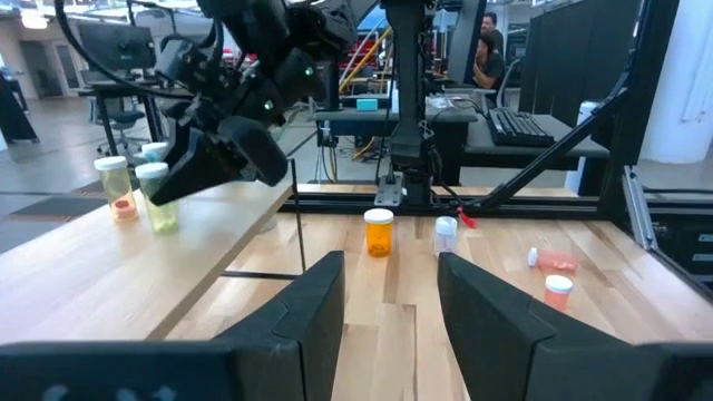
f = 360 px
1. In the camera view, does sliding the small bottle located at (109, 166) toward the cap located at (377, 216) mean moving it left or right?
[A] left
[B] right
B
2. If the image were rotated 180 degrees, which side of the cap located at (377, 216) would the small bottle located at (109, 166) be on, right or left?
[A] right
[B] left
A
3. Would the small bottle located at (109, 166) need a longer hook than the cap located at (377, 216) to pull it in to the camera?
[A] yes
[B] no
B
